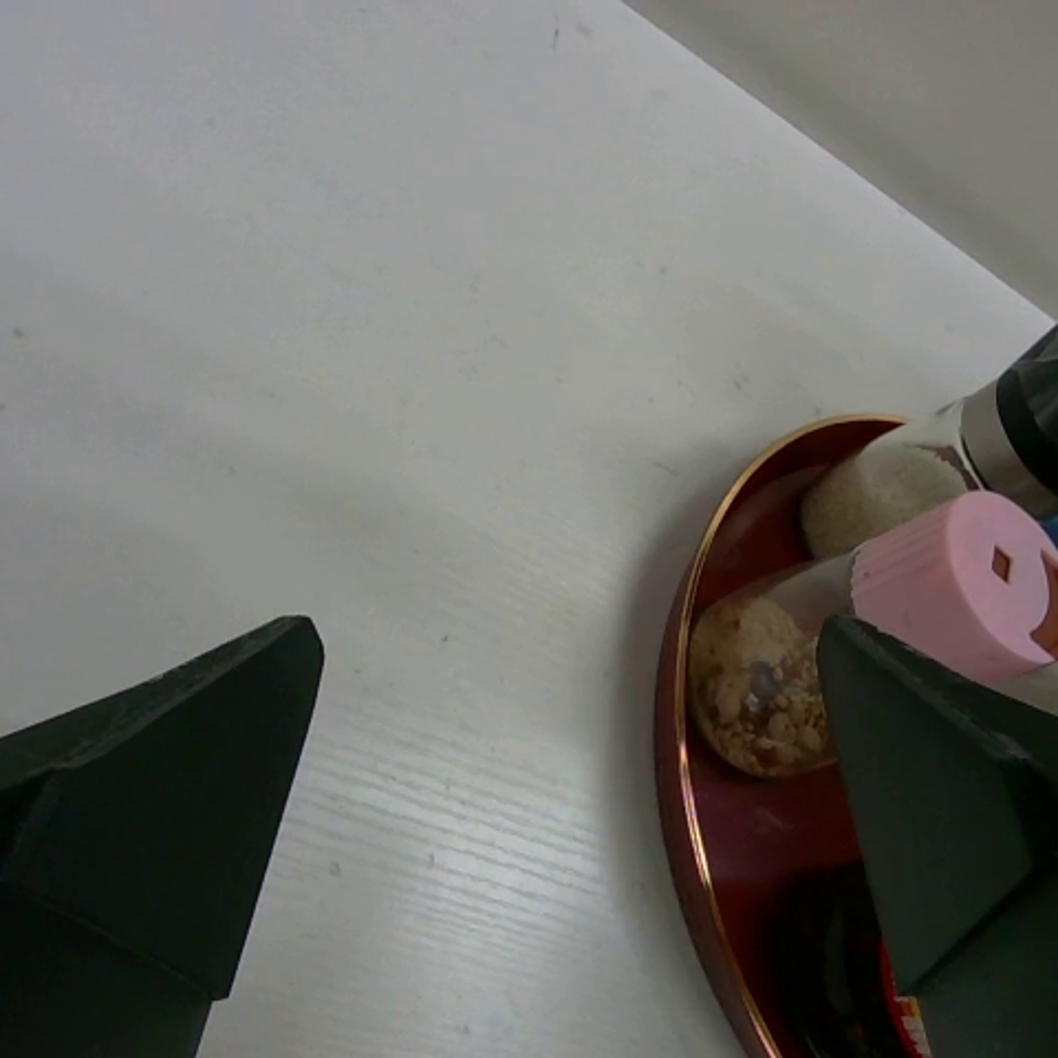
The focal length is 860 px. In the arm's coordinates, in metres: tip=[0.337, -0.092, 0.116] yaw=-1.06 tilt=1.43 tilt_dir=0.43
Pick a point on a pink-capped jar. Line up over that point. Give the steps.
Pink-capped jar: pixel (964, 583)
Where the gripper would land: (374, 773)
Gap right in the image ≈ 0.101 m
Gap up in the image ≈ 0.033 m
Image right, in the arm's axes = (cos(yaw), sin(yaw)) = (cos(-1.06), sin(-1.06)) = (0.489, -0.872)
Image up, in the arm's axes = (-sin(yaw), cos(yaw)) = (0.872, 0.489)
Move = gap right × image right + gap up × image up = 0.101 × (0.489, -0.872) + 0.033 × (0.872, 0.489) = (0.078, -0.072) m
Goal = tip + move = (0.337, -0.092) + (0.078, -0.072) = (0.415, -0.164) m
Length of the move = √(0.078² + (-0.072)²) = 0.106 m
Lined up before moving (within 0.02 m)? 0.106 ≥ 0.02, so no
